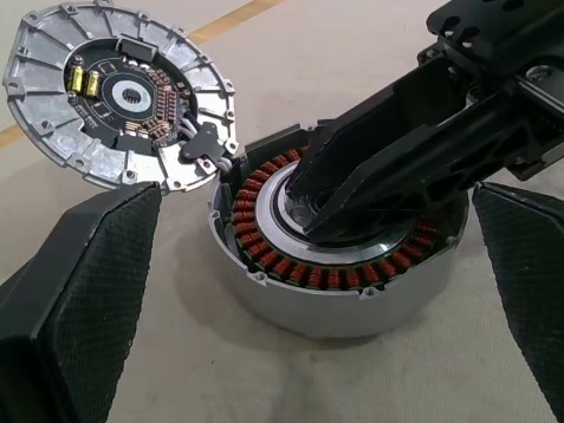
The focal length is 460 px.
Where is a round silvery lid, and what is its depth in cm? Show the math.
Pixel: (118, 98)
Endpoints: (12, 52), (237, 148)
Span in pixels = √((237 - 12)² + (148 - 52)²) = 245 px
Real span ≈ 9.0 cm
Depth = focal length · real span / span in pixels = 460 · 9.0 / 245 = 16.9 cm
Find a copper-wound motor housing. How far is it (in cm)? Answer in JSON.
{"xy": [316, 292], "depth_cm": 13.4}
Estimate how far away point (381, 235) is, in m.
0.153
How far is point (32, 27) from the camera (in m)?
0.165
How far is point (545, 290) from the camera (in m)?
0.075
